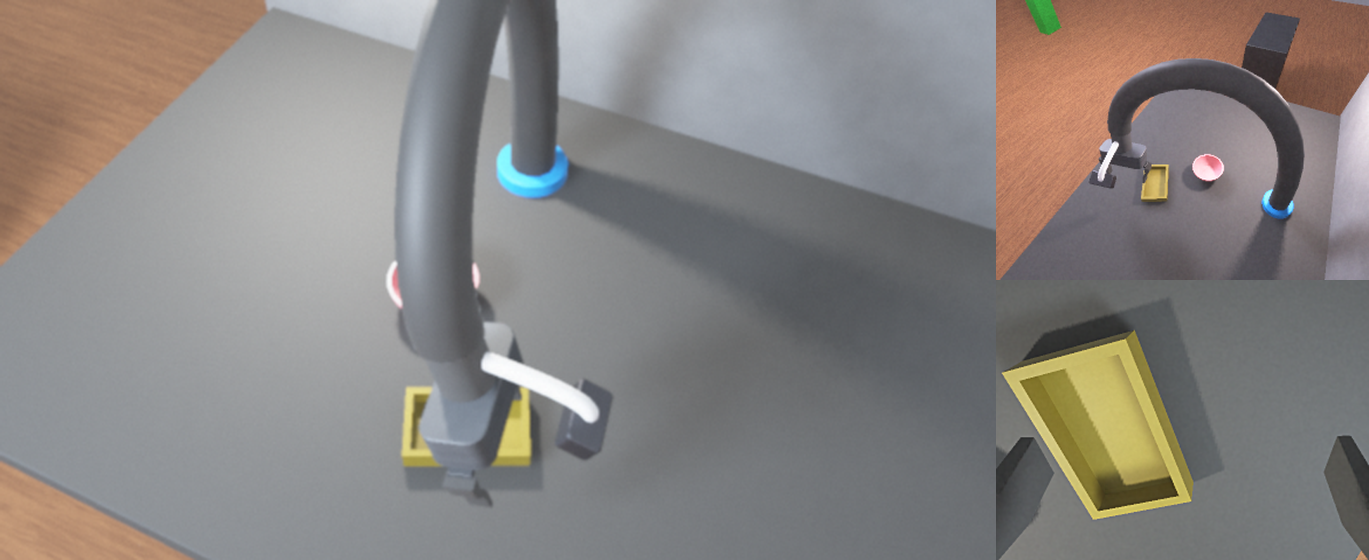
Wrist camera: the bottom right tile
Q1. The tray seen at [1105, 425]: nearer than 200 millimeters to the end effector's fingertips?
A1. yes

